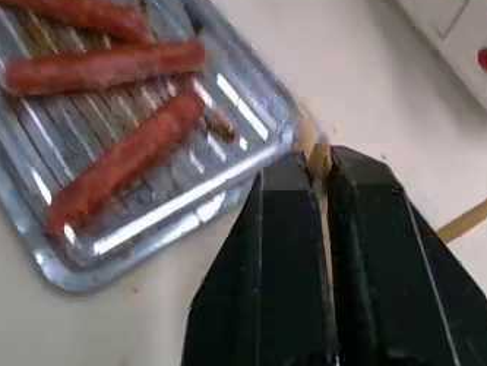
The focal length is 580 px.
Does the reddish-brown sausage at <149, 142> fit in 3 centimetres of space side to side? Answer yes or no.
Yes
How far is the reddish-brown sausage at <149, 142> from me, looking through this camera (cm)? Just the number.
25.8
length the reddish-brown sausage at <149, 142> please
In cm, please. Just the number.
9.0
